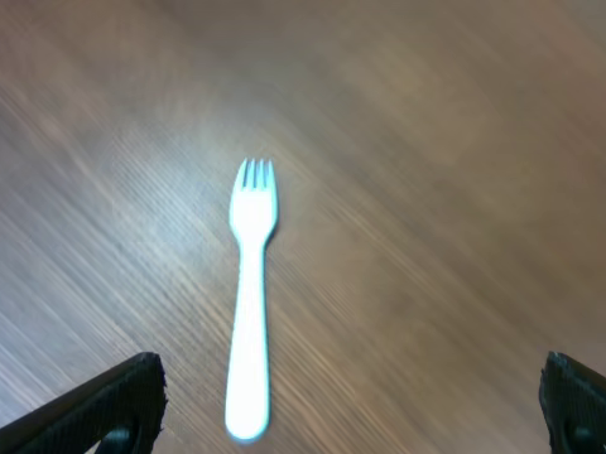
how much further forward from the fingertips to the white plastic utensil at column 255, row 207 0.160 m
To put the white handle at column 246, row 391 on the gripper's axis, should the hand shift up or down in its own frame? Down
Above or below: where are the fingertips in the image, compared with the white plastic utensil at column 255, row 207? Below
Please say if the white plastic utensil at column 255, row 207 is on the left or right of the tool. Left
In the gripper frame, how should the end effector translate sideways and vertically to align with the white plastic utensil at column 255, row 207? 0.061 m to the left, then 0.027 m down
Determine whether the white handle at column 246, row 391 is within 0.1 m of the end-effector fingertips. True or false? False
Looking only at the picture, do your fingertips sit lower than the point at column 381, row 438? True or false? False
